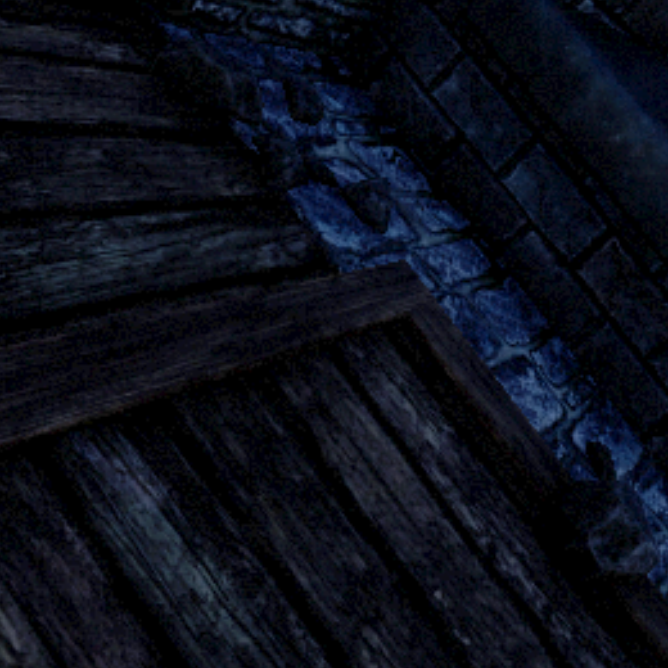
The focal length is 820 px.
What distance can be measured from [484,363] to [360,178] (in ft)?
2.85

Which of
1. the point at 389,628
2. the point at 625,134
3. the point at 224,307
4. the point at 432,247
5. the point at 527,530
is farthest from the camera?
the point at 432,247

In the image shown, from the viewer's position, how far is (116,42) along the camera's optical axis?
251 centimetres

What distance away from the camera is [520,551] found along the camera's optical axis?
2025 millimetres

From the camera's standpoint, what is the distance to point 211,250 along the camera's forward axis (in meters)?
2.16

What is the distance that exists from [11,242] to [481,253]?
1.90 metres

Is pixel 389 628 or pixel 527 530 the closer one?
pixel 389 628

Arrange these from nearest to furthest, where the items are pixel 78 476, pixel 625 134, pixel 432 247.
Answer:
pixel 78 476 < pixel 625 134 < pixel 432 247

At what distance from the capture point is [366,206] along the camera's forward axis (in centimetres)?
271

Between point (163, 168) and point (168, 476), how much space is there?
1.03 meters

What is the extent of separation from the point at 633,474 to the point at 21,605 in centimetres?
223

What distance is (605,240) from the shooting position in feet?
9.87

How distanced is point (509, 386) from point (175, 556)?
1.52m

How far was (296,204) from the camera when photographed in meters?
2.53

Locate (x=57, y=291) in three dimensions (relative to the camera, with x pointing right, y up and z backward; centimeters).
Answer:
(-55, 8, -176)

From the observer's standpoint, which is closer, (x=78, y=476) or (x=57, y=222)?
(x=78, y=476)

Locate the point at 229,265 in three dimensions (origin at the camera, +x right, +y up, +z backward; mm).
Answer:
(-257, 171, -2170)

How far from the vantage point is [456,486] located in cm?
203

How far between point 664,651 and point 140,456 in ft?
4.91

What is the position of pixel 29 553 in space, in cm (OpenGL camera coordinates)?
(-45, -33, -127)

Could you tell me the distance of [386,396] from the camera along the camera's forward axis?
6.83 ft

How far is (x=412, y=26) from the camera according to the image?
3.30m

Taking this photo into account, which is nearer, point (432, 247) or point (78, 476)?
point (78, 476)
